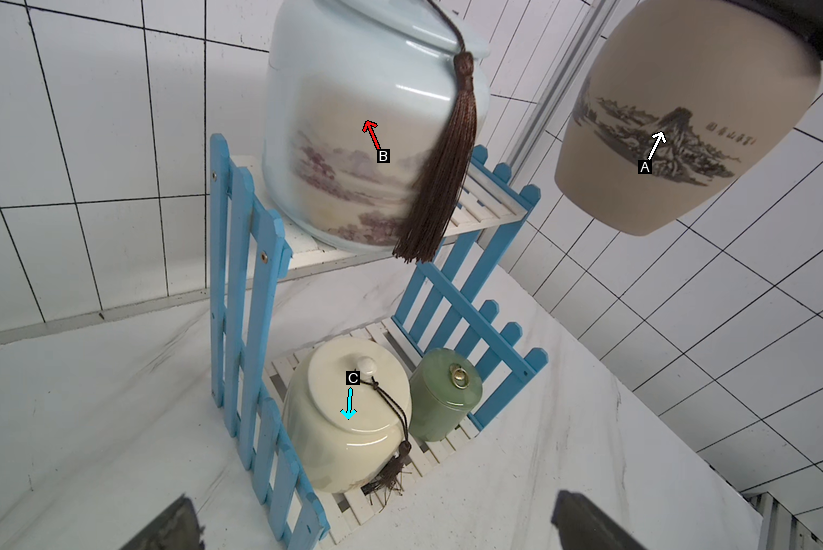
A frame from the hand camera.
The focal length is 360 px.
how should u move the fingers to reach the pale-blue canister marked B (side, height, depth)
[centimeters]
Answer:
0.0 cm left, then 8.3 cm up, then 11.7 cm forward
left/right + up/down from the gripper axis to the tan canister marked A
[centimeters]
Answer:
16.6 cm right, then 7.7 cm up
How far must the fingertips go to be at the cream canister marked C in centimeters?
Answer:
21.4 cm
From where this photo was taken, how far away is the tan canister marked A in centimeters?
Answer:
20.4 cm
